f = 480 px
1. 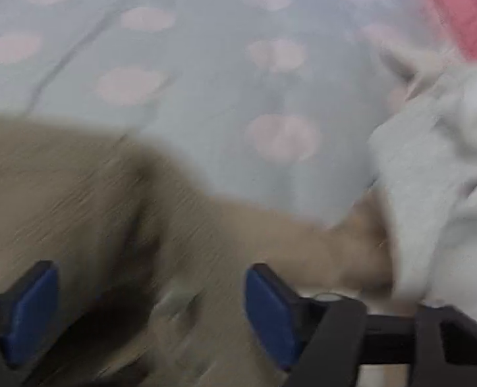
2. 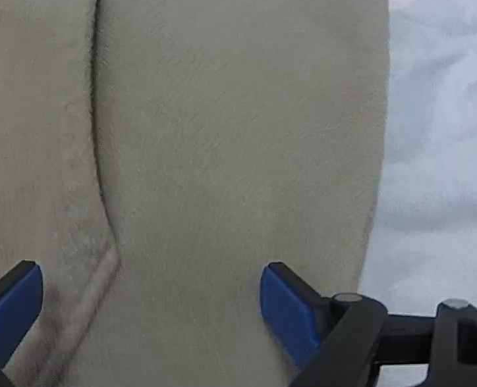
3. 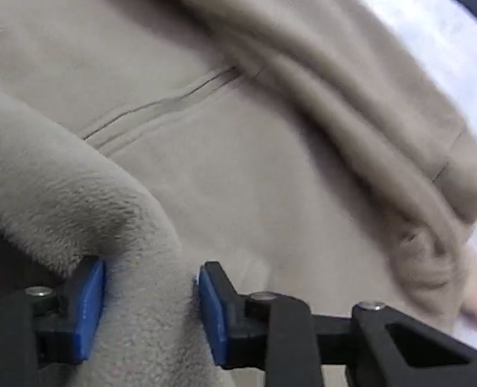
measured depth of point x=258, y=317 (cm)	10
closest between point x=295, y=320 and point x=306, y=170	point x=295, y=320
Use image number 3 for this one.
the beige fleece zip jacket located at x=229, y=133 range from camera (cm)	36
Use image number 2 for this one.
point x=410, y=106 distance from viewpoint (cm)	21
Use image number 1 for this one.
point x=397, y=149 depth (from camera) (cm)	32
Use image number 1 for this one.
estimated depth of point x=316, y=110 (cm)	52
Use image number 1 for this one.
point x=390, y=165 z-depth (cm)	30
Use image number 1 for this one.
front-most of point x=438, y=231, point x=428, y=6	point x=438, y=231
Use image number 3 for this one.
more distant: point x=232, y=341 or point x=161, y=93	point x=161, y=93
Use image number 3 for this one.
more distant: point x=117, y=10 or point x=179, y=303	point x=117, y=10
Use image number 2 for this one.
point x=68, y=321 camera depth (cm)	15
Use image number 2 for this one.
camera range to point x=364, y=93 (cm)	19
